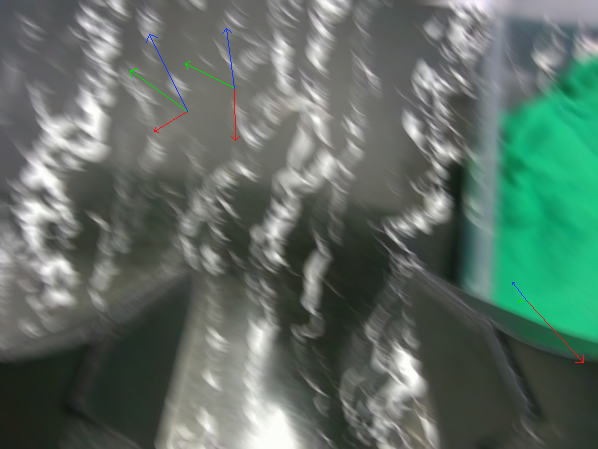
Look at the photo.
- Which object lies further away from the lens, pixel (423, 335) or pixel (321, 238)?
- pixel (321, 238)
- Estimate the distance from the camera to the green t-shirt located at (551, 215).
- 27.6 centimetres
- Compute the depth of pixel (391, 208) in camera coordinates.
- 32.8 centimetres
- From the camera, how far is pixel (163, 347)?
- 11.6 centimetres
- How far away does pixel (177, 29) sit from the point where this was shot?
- 35.4 centimetres
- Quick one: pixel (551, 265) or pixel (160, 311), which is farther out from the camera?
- pixel (551, 265)
